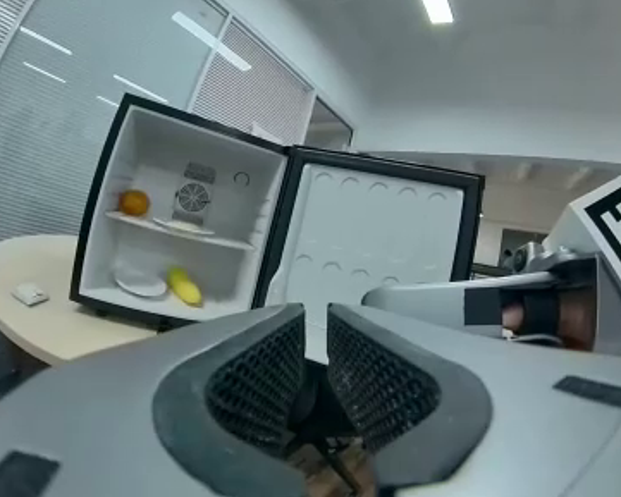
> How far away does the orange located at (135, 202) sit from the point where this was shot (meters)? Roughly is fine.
The orange located at (135, 202) sits about 0.55 m away.
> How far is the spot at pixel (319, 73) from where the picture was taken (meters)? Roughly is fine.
Somewhere near 2.12 m.
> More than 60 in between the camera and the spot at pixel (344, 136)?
Yes.
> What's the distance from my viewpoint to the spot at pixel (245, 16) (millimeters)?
1382 mm or so.
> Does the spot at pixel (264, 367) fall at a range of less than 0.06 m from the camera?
No.
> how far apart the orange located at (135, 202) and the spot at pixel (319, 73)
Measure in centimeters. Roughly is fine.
230 cm or so.
